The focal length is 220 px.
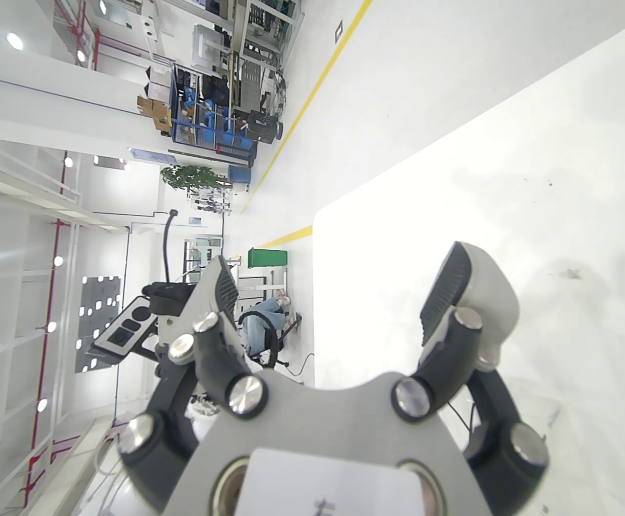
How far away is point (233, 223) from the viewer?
625.3 centimetres

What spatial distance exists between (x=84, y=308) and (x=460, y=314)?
25.358ft

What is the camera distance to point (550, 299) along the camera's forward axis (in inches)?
7.50

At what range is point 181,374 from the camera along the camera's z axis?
0.07 metres

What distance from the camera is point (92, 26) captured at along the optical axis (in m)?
4.46

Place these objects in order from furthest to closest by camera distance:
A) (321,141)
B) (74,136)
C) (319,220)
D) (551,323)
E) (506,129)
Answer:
(74,136) > (321,141) > (319,220) > (506,129) > (551,323)

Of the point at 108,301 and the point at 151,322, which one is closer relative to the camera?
the point at 151,322

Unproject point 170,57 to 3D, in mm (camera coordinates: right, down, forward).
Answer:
(-3220, -3666, 4349)

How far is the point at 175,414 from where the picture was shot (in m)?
0.07

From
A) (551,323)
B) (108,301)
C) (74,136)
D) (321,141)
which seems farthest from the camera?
(108,301)

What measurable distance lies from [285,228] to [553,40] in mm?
2623

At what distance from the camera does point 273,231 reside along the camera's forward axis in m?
3.38

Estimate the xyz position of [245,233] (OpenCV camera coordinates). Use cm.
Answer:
(-203.4, -18.3, 514.2)

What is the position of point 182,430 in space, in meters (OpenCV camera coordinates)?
(-0.044, 0.056, 0.064)

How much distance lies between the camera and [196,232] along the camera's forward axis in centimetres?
615.8

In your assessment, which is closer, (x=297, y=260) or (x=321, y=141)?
(x=321, y=141)

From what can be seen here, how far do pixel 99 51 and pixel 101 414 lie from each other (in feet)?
25.83

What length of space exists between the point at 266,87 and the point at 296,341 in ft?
13.32

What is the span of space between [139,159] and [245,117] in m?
2.78

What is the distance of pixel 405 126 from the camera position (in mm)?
1211

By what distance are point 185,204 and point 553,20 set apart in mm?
7116

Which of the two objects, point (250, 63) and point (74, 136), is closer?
point (250, 63)

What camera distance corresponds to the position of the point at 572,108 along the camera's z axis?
0.18 m
